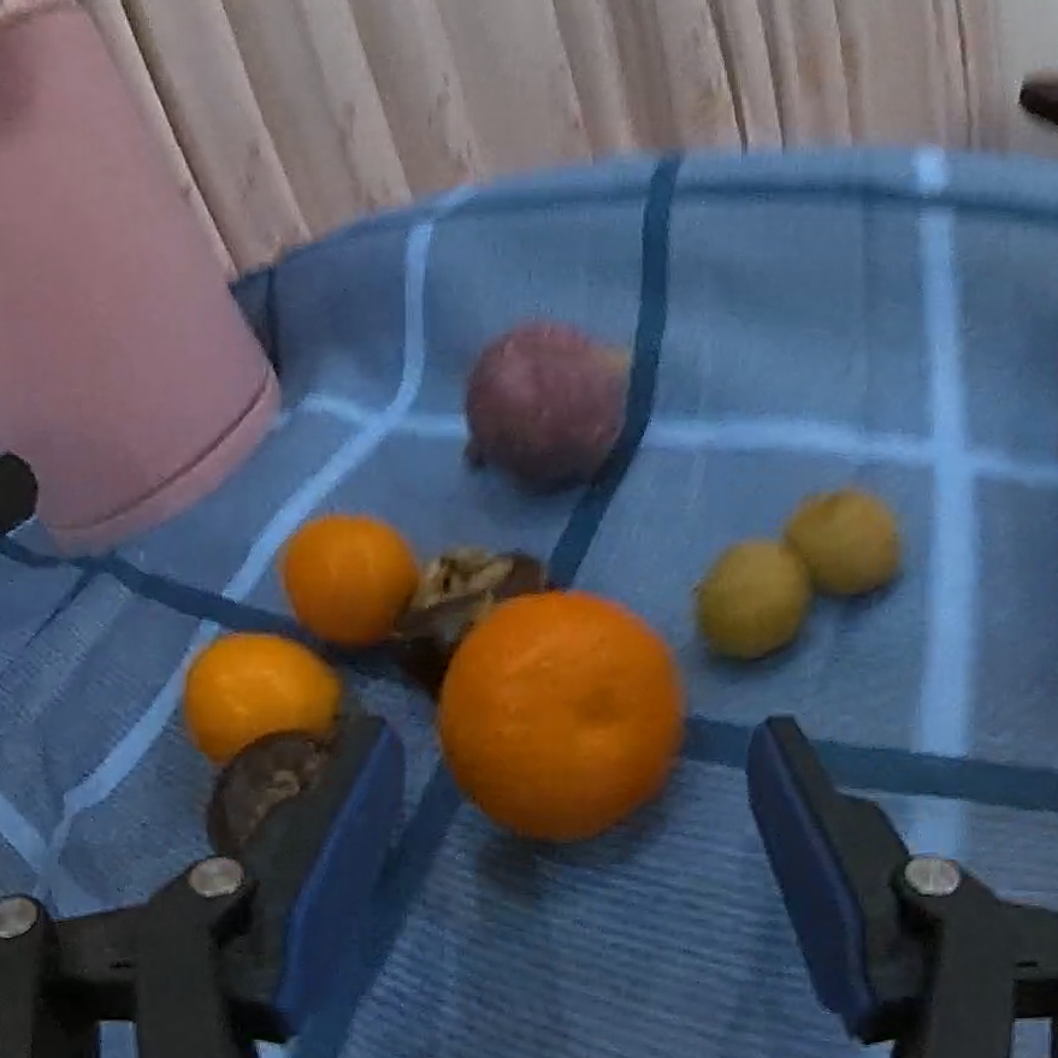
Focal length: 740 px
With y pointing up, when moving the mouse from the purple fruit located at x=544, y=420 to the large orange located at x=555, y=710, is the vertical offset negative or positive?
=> negative
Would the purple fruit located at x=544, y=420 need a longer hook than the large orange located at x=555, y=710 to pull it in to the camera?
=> yes
